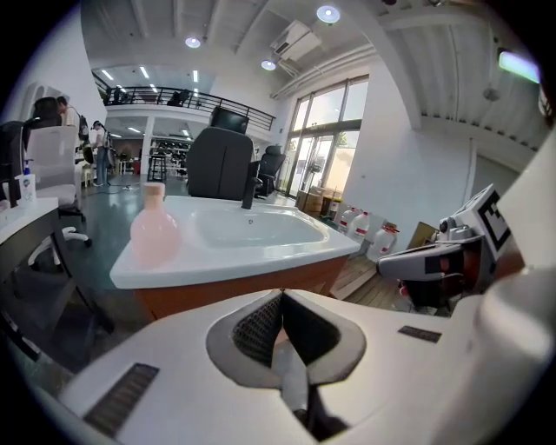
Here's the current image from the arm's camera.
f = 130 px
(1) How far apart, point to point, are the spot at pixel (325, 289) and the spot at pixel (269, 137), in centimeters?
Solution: ~671.1cm
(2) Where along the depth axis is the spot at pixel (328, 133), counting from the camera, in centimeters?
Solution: ~333.5cm
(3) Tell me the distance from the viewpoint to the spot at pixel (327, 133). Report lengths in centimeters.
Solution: ~337.5cm
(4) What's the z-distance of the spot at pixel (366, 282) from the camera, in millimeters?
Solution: ~1173mm
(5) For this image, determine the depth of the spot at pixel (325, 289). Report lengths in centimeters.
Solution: ~47.3cm
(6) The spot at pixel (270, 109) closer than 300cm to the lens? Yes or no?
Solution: no
